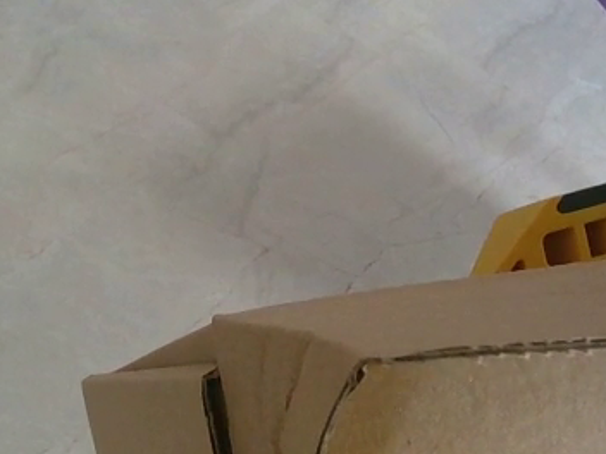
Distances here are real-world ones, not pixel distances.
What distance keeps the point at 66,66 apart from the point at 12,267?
0.136 metres

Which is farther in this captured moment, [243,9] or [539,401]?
[243,9]

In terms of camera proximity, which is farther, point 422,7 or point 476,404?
point 422,7

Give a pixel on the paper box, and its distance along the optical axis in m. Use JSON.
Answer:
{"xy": [556, 406], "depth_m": 0.135}

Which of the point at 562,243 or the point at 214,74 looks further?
the point at 214,74

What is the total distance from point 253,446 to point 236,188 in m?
0.315

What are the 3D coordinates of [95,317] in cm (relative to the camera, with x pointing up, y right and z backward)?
(-4.6, -10.5, -33.7)

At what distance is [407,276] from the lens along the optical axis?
1.392 ft

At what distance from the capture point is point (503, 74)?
22.24 inches

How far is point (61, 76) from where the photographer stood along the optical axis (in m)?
0.399

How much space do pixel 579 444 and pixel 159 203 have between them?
28.8 cm

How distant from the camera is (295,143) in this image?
442mm

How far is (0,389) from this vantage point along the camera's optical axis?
0.303 m

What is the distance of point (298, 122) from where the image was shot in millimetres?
452

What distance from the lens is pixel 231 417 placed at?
10.9 cm

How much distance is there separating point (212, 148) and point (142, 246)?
0.083m

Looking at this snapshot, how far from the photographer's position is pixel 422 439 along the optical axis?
4.81 inches

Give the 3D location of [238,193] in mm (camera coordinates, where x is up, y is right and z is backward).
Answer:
(20, -39, -406)
